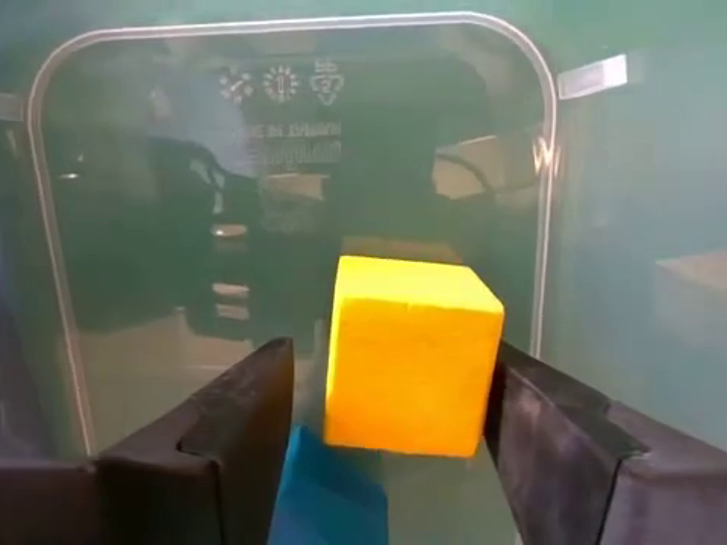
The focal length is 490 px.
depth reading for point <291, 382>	9.6 centimeters
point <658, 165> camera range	11.3 centimeters
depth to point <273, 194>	11.5 centimeters
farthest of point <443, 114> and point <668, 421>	point <668, 421>
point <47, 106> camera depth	11.0 centimeters
